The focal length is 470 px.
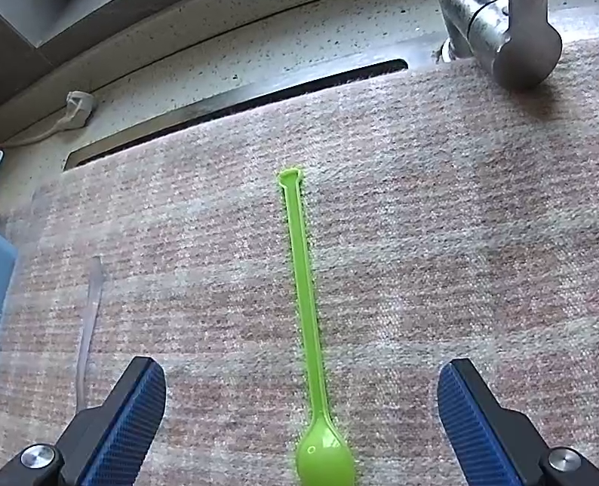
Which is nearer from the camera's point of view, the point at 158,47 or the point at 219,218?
the point at 219,218

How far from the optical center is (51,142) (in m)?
0.488

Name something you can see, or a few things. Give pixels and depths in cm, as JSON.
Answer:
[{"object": "faucet", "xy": [479, 13], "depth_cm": 20.1}, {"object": "green spoon", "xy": [314, 374], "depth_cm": 19.4}]

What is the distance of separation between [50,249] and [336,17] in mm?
302

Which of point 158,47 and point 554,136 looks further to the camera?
point 158,47

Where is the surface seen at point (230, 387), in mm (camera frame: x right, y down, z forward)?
(-33, 69, 214)

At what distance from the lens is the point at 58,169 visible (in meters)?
0.450

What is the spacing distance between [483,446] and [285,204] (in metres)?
0.179

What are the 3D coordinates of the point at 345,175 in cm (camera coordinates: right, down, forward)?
(2.3, -3.4, 23.6)

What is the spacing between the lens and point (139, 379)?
10.1cm

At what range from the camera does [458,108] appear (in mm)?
223

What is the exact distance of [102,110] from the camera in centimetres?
46.2

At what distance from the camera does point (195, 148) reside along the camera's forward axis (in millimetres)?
301

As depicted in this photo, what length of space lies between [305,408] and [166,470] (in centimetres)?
8.3

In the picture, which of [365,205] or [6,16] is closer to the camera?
[365,205]

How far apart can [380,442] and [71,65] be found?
1.629ft

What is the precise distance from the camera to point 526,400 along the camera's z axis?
15.3cm

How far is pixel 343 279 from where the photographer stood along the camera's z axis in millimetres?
212
